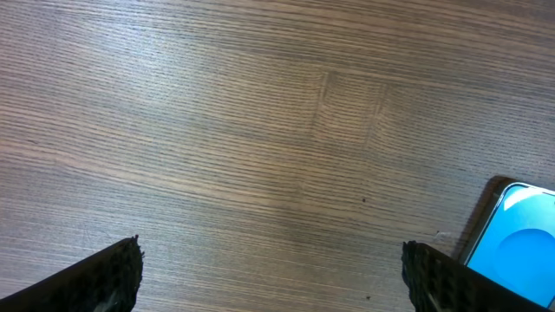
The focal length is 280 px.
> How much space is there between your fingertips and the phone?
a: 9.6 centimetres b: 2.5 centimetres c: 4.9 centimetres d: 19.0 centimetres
d: 19.0 centimetres
